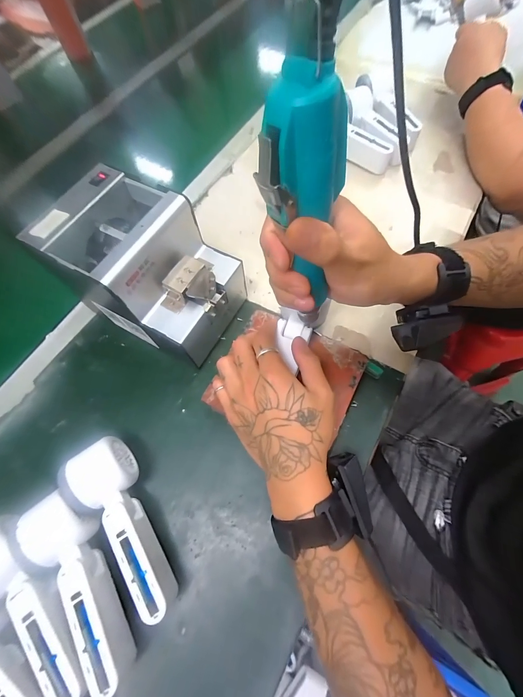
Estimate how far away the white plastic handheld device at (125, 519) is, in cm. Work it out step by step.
Edges: (80, 452), (175, 598)
Real size ~ 17.1 cm
Size in pixels = sqrt((175 - 80)**2 + (598 - 452)**2) = 174 px
Focal length ~ 290 px
Distance = focal length * real size / size in pixels = 290 * 17.1 / 174 = 28.5 cm
